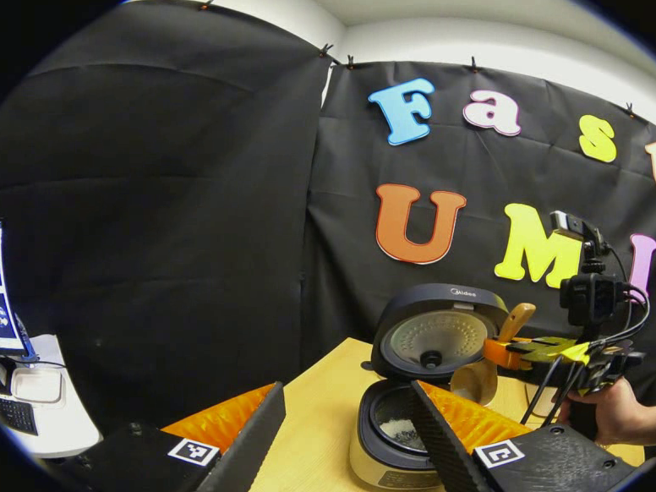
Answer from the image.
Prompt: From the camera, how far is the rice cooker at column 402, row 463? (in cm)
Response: 22.6

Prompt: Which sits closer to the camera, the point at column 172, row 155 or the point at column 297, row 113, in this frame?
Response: point at column 172, row 155

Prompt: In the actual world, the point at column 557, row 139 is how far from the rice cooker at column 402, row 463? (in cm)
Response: 114.1

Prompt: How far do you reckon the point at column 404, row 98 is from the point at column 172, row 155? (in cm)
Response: 84.1

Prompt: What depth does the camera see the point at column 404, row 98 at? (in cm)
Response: 88.2

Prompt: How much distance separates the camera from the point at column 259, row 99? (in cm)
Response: 78.2

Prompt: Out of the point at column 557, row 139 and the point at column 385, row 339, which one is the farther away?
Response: point at column 557, row 139

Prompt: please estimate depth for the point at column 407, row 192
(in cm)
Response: 89.9

